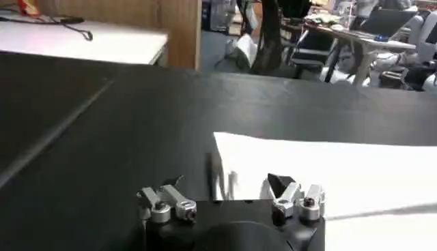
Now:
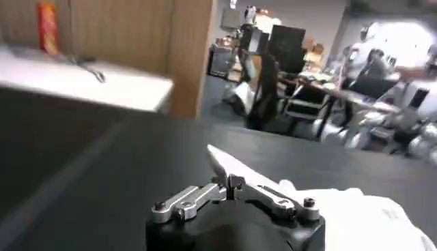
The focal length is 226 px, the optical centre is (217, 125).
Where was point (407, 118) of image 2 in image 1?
[423, 54]
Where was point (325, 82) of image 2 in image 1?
[333, 23]
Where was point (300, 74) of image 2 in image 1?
[306, 18]
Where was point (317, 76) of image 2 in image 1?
[324, 17]
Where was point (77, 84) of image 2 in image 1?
[63, 45]
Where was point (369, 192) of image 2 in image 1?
[382, 127]
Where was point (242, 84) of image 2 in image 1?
[244, 36]
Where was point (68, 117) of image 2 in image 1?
[55, 77]
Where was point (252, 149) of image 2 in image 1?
[256, 95]
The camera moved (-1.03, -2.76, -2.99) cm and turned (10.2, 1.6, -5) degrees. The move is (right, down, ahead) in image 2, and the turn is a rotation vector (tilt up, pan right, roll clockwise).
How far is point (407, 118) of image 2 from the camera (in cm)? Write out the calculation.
Same point in image 1: (423, 54)
Lens distortion: small
With the camera's turn undone = (423, 54) rotated by (-10.2, -1.6, 5) degrees = (409, 114)
Parallax in y = 114 - 118 = -4 px, too small to triangulate
Depth by eye ≈ 175.0 cm
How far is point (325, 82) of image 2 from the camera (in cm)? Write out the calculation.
Same point in image 1: (333, 23)
Lens distortion: small
With the camera's turn undone = (333, 23) rotated by (-10.2, -1.6, 5) degrees = (325, 78)
Parallax in y = 78 - 82 = -4 px, too small to triangulate
Depth by eye ≈ 227.8 cm
